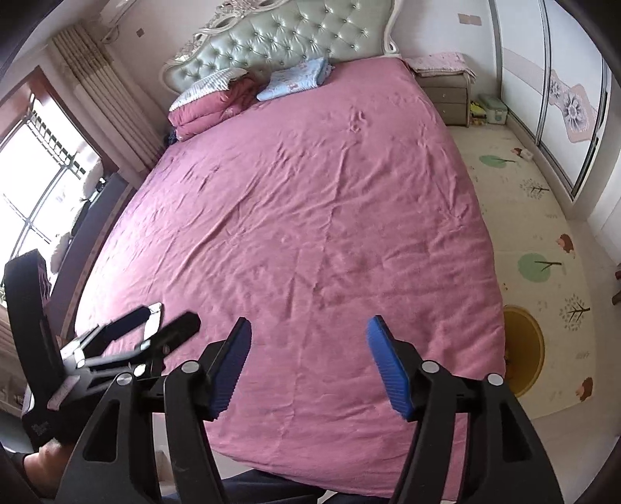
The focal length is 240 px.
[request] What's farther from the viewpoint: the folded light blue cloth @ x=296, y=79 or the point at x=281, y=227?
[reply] The folded light blue cloth @ x=296, y=79 is the more distant one.
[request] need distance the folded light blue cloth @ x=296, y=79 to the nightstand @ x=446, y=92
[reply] My estimate is 1.023 m.
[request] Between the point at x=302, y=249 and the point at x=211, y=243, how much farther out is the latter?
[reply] Approximately 0.135 m.
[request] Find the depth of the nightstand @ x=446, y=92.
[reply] Close to 1.124 m.
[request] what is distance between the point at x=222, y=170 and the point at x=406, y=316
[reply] 0.911 m
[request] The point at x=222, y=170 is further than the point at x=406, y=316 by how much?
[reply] by 0.537 m
